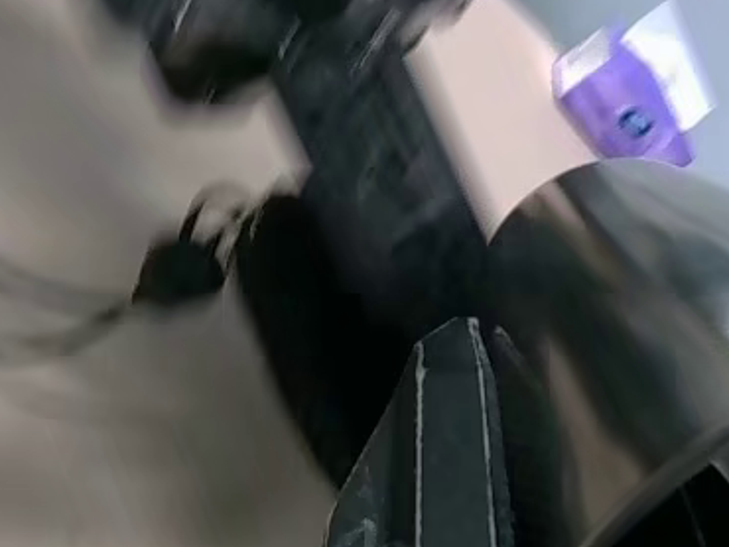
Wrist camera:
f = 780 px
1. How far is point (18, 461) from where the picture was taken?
15.9 cm
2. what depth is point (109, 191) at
21.0 cm
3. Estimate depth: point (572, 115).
66.0 cm
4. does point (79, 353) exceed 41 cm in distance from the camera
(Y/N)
N
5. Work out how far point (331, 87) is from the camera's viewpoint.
14.3 cm
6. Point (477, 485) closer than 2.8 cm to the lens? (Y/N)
N
